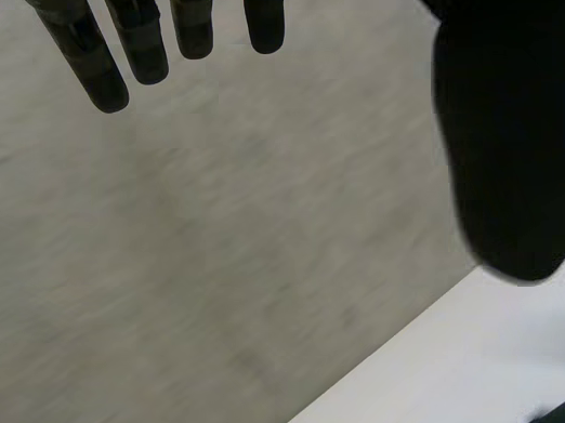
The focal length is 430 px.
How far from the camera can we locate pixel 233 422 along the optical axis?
579 mm

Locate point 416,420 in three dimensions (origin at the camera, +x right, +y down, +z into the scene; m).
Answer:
(0.145, 0.227, 0.464)

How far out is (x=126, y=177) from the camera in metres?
0.583

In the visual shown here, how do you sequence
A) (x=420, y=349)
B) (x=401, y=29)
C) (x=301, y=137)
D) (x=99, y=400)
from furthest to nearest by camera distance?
1. (x=401, y=29)
2. (x=301, y=137)
3. (x=420, y=349)
4. (x=99, y=400)

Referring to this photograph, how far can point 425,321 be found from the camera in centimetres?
70.8

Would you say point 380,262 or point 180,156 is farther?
point 380,262

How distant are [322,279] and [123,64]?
1.463ft

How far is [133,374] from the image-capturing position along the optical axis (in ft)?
1.764

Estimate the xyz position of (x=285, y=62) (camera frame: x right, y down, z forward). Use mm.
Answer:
(5, -263, 743)

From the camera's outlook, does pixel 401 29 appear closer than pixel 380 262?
No

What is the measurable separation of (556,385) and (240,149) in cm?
49.5

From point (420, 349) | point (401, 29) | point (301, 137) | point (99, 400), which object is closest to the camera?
point (99, 400)

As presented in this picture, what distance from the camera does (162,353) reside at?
0.558m

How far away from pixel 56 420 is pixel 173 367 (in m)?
0.143

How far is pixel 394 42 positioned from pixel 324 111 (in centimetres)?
26.2

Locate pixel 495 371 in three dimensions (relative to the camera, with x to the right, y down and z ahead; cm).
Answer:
(23.7, 17.9, 47.7)

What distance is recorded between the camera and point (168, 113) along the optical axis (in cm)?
62.9

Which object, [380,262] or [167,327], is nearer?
[167,327]

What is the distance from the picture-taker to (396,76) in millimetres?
856

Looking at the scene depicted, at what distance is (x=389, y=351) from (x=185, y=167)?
423mm

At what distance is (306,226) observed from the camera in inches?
27.26

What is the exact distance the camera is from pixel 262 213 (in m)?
0.663

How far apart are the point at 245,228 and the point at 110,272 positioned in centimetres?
19.9
